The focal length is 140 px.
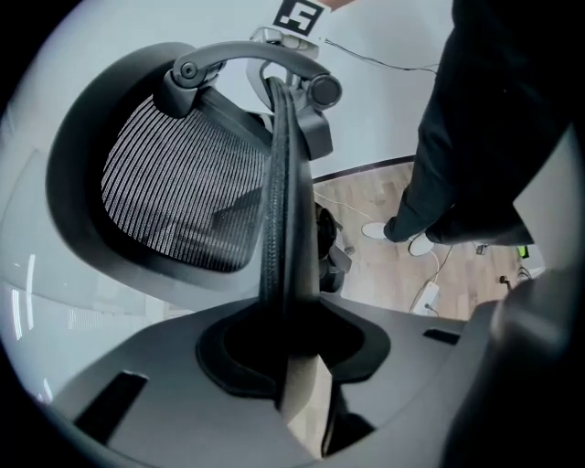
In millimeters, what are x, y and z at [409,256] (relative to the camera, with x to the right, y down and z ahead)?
(803, 168, 774)

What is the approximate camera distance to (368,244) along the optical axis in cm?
93.1

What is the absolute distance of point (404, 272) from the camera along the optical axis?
764 mm

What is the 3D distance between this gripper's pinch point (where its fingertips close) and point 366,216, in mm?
1060

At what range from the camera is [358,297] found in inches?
34.05

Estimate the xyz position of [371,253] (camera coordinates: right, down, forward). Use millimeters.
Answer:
(571, 156, 907)

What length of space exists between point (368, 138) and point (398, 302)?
116.8 centimetres

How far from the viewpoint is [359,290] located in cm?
87.7

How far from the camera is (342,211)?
109.5 centimetres

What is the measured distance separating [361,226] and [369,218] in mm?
85

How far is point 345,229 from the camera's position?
1.045 m

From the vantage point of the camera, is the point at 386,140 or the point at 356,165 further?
the point at 356,165

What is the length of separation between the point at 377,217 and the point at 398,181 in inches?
14.58

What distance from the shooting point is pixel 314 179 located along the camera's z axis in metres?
1.238

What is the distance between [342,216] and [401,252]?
525 mm

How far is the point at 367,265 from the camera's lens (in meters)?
0.897

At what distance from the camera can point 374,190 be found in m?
1.002

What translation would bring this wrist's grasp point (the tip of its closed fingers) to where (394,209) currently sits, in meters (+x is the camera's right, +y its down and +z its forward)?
(0.757, -0.220, 0.779)

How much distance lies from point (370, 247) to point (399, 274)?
28.1 cm

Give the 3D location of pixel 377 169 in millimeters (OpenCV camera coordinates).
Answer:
(744, -543, 1024)

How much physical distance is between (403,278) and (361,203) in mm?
639

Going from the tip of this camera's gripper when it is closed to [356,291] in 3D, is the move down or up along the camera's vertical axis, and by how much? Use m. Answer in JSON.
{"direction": "down", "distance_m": 0.368}
